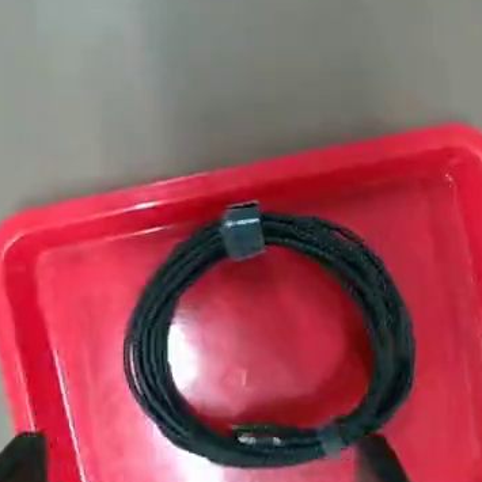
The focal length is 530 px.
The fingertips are 7.9 in off the table.
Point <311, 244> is 1.1 in above the table.
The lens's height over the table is 14.0 in.
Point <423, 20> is 0.0 in above the table.
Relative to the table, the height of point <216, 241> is 0.8 in.
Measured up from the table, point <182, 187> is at 1.2 in.
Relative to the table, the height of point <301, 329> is 0.0 in.
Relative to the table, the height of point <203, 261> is 0.7 in.
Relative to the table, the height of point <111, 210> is 1.2 in.
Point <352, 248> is 1.2 in above the table.
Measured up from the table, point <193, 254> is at 0.8 in.
